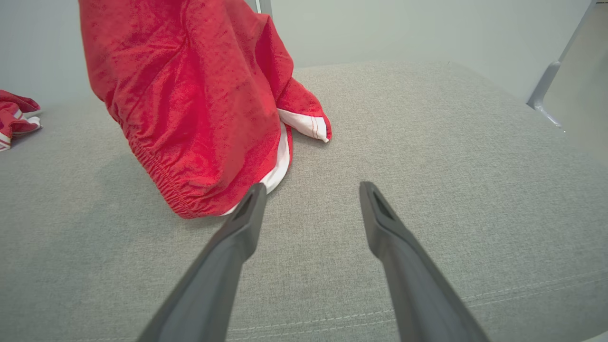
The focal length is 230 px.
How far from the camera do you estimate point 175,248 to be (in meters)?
0.22

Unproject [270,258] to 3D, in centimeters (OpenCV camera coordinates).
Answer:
(-3.0, 8.0, 21.3)

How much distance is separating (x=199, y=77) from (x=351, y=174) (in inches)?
6.98

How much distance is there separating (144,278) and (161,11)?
22.6 centimetres

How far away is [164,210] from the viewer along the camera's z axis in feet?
0.81

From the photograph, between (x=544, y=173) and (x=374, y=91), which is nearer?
(x=544, y=173)

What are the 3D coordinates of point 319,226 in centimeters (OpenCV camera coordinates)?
(1.5, 5.5, 22.7)

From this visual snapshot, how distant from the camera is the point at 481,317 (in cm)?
18.0

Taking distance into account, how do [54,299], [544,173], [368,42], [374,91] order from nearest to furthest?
[54,299]
[544,173]
[374,91]
[368,42]

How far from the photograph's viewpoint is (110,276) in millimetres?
211

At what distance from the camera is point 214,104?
0.639 ft

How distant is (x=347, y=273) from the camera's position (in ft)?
0.67

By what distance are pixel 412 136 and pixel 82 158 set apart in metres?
0.45

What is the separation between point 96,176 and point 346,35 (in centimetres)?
74.3

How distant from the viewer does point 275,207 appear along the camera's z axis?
241 mm

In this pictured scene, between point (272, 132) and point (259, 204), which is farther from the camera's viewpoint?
point (272, 132)

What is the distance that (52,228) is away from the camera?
0.24 metres

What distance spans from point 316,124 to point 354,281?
17.3 cm

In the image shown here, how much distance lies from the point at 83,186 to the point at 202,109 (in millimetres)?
210

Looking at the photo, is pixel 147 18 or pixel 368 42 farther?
pixel 368 42

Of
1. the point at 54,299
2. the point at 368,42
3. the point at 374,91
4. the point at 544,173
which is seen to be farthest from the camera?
the point at 368,42

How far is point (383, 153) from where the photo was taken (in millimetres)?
283

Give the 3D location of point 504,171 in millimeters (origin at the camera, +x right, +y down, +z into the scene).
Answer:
(228, 2, 259)
